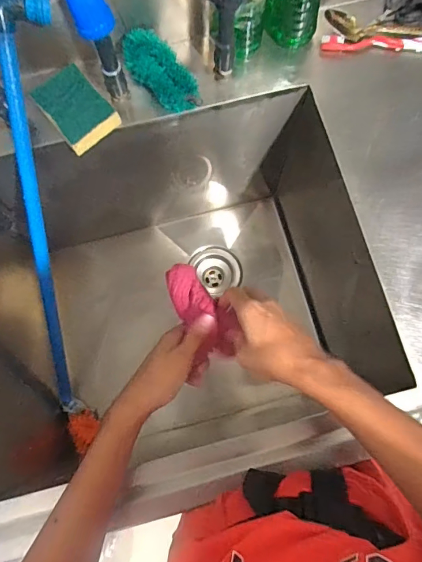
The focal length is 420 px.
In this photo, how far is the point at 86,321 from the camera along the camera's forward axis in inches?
36.78

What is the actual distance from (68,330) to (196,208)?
39.3 centimetres

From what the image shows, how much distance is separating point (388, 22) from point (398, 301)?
0.41 meters

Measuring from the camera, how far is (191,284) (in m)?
0.50

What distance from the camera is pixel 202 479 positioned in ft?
1.51

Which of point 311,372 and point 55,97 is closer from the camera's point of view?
point 311,372

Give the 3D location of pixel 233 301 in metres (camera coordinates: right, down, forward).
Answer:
(0.024, 0.022, 0.454)

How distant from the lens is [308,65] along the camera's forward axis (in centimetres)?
61.0

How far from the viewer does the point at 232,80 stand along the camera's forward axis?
604 millimetres

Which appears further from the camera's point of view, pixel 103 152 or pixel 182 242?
pixel 182 242

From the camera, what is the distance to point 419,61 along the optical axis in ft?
1.96

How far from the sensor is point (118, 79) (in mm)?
547

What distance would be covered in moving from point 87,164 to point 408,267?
0.48 meters

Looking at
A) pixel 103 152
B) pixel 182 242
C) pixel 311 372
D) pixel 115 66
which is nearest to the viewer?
pixel 311 372

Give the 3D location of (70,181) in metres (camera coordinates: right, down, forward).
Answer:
(-0.221, -0.156, 0.655)

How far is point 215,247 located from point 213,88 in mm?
347

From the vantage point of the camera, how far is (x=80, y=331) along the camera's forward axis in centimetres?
93.1

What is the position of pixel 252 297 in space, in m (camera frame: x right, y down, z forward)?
(0.044, 0.018, 0.449)

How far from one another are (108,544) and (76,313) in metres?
0.46

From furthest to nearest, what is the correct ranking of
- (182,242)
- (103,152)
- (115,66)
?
(182,242) → (103,152) → (115,66)

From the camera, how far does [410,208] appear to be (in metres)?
0.55

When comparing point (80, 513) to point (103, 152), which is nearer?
point (80, 513)

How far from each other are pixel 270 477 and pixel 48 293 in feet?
1.47
